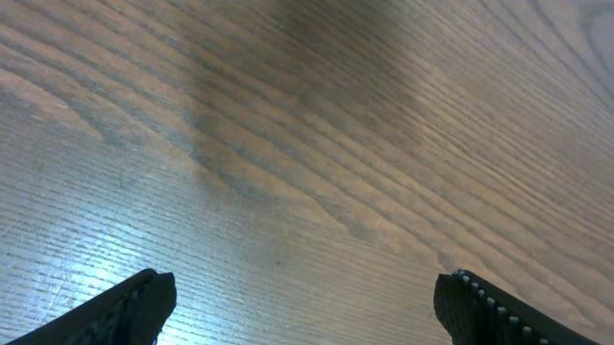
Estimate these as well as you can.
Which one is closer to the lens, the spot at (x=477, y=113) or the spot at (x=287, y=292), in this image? Between the spot at (x=477, y=113) and the spot at (x=287, y=292), the one more in the foreground is the spot at (x=287, y=292).
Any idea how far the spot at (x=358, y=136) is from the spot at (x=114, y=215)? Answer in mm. The Euclidean distance from the spot at (x=358, y=136) to the spot at (x=114, y=215) measures 157 millimeters.
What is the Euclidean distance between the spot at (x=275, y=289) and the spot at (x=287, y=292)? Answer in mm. The direct distance between the spot at (x=275, y=289) and the spot at (x=287, y=292) works out to 9 millimeters.
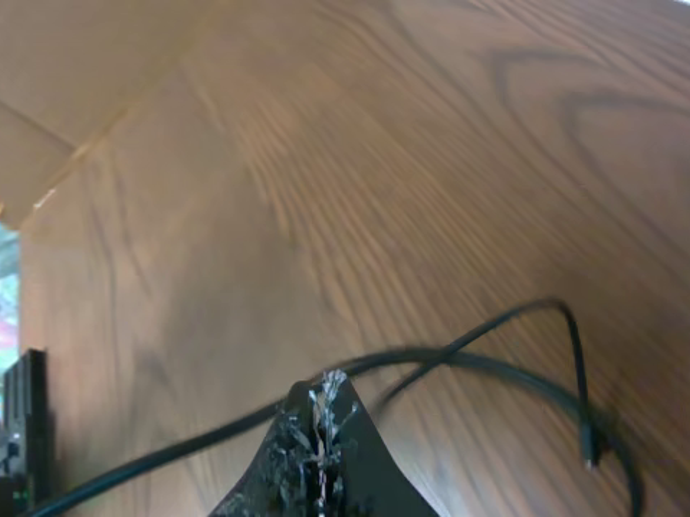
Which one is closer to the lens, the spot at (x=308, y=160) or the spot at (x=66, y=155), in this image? Between the spot at (x=308, y=160) and the spot at (x=66, y=155), the one more in the foreground is the spot at (x=308, y=160).
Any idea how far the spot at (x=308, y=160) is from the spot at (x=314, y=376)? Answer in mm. The Euclidean distance from the spot at (x=308, y=160) to the spot at (x=314, y=376) measures 235 millimeters.
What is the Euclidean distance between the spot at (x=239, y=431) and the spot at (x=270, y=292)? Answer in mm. The direct distance between the spot at (x=239, y=431) and the spot at (x=270, y=292) works out to 130 millimeters.
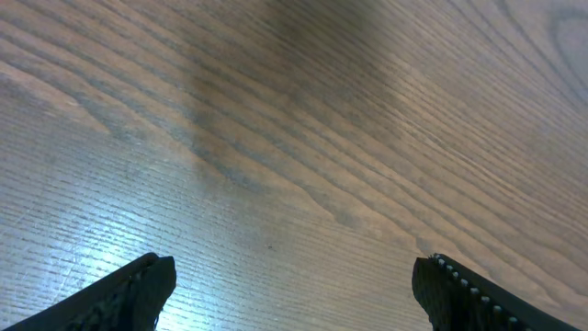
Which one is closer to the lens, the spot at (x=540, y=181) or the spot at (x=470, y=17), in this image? Between the spot at (x=540, y=181) and the spot at (x=470, y=17), the one more in the foreground is the spot at (x=470, y=17).
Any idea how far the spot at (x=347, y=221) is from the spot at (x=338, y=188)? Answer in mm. The Euclidean distance from the spot at (x=347, y=221) to the spot at (x=338, y=188) measures 27 millimeters.
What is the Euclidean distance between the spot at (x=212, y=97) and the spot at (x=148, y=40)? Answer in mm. The direct distance between the spot at (x=212, y=97) and the spot at (x=148, y=40) works out to 49 millimeters.
